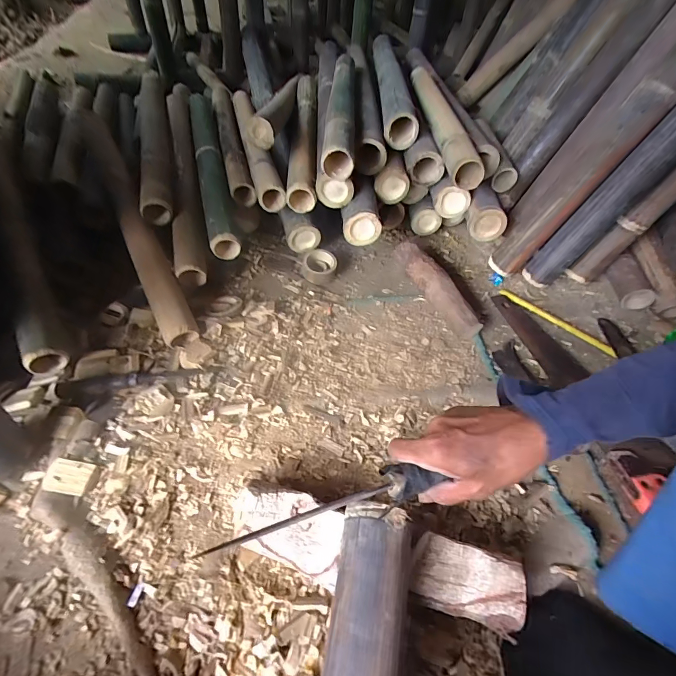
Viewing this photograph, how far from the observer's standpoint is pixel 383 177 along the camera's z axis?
776mm

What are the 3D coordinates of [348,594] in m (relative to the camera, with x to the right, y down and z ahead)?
(0.010, 0.238, 0.348)

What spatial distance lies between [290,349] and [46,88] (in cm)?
110.8

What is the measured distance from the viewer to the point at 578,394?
34.5 centimetres

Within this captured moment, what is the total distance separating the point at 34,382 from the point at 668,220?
1.25m

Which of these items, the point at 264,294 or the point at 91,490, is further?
the point at 264,294

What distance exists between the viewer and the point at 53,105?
1.07 m

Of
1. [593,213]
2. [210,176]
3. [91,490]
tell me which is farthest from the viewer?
[210,176]

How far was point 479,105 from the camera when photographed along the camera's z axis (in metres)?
1.61

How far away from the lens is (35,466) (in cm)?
49.9

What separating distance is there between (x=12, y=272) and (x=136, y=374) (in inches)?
10.37

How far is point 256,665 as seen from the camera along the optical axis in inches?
15.18

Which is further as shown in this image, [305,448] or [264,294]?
[264,294]

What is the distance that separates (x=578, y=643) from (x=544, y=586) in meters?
0.06

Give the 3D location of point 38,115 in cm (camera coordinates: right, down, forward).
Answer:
(-81.4, -60.7, 101.9)

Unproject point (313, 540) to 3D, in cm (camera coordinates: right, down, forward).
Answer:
(-2.8, 23.2, 43.0)

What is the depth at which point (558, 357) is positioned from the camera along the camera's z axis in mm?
703

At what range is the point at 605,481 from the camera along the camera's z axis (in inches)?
21.76

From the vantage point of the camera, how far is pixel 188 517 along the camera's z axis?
0.48 m

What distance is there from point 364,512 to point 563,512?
0.31 metres

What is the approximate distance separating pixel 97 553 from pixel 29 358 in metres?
0.30

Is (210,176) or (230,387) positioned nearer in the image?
(230,387)

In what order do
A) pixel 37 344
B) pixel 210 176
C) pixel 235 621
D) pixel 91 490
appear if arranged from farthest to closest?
pixel 210 176, pixel 37 344, pixel 91 490, pixel 235 621
